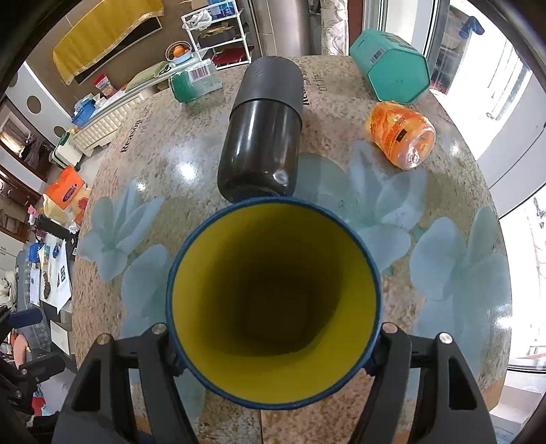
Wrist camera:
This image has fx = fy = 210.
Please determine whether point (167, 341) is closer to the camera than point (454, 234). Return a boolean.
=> true
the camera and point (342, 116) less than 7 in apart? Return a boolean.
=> false
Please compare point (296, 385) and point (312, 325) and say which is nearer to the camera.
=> point (296, 385)
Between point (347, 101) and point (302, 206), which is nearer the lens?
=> point (302, 206)
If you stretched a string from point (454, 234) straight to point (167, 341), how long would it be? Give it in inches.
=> 10.4 in
